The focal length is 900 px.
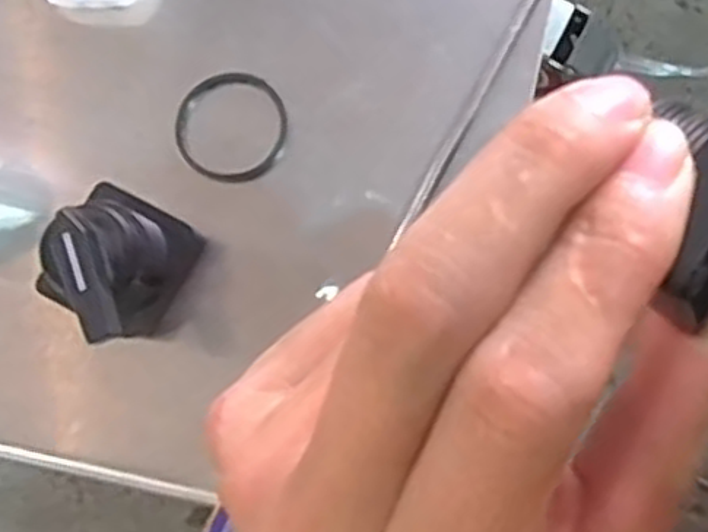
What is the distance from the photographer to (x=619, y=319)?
0.405 ft

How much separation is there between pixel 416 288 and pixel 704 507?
556 millimetres

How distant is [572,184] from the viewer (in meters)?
0.12

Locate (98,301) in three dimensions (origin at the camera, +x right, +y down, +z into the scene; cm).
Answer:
(-6.1, 0.8, 23.3)

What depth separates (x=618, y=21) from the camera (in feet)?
2.15

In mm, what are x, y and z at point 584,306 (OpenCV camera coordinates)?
(32, 5, 123)

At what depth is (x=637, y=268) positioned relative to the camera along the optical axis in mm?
125

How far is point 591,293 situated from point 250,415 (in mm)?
74

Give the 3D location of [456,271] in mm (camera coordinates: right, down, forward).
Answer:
(14, 0, 121)

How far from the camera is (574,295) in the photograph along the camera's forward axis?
0.405 ft

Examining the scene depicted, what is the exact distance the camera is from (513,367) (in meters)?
0.12

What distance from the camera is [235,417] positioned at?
173mm

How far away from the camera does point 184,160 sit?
0.923 ft

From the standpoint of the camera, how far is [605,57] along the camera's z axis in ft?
1.90
